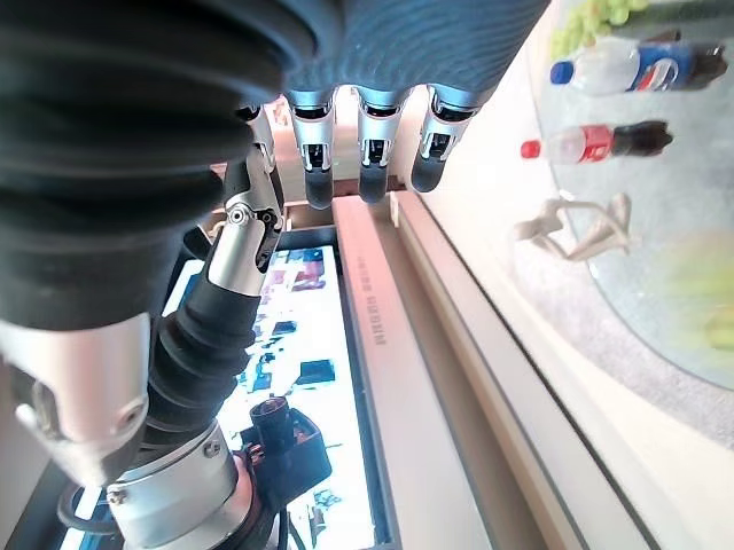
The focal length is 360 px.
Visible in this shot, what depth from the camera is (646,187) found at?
0.59m

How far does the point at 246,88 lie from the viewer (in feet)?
0.16

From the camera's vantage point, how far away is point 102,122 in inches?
2.40

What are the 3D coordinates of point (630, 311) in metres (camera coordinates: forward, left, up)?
(0.674, -0.516, -0.033)

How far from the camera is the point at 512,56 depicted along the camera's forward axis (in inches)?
2.55

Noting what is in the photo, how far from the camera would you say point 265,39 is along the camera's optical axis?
0.149 ft

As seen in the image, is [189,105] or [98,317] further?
[98,317]

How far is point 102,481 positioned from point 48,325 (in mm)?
82

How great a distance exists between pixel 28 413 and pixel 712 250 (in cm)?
73.9

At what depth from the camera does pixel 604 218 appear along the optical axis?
640 mm

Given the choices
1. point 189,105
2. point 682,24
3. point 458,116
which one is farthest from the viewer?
point 682,24

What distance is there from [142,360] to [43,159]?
0.08 m

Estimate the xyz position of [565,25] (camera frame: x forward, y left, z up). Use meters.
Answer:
(0.665, -0.395, 0.493)

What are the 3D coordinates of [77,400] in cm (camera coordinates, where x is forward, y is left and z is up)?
(11.5, 8.7, -3.4)

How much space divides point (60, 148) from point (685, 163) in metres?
0.73

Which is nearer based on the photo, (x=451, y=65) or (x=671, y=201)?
(x=451, y=65)

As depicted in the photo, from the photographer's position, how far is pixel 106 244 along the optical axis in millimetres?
77

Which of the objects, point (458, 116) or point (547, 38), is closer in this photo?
point (458, 116)

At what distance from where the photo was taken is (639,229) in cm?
62.0

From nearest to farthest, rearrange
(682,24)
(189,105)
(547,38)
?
(189,105) → (682,24) → (547,38)

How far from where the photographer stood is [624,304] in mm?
683

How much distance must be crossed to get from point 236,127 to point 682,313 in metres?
0.76

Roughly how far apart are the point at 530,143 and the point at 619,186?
0.741ft
